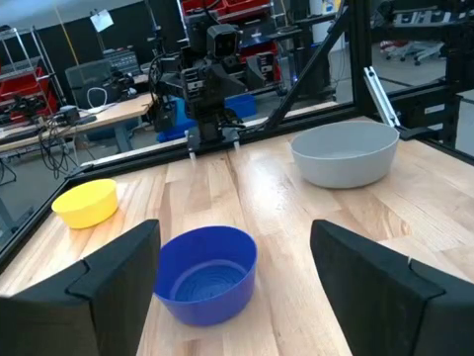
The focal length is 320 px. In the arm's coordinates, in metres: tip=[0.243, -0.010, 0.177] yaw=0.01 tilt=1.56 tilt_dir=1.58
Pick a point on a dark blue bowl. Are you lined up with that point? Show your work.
Dark blue bowl: pixel (206, 274)
Spot straight below the gripper: below the image
Error right in the image ≈ -0.053 m
Error up in the image ≈ 0.219 m
Image right, in the arm's axes = (cos(yaw), sin(yaw)) = (cos(0.01), sin(0.01)) = (1.000, 0.010)
Image up, in the arm's axes = (-sin(yaw), cos(yaw)) = (-0.010, 1.000)
Move = error right × image right + error up × image up = -0.053 × (1.000, 0.010) + 0.219 × (-0.010, 1.000) = (-0.055, 0.218) m
Target = tip + move = (0.243, -0.010) + (-0.055, 0.218) = (0.188, 0.208) m
Distance to move = √((-0.055)² + 0.218²) = 0.225 m
Lined up (within 0.02 m)? 0.225 ≥ 0.02, so no
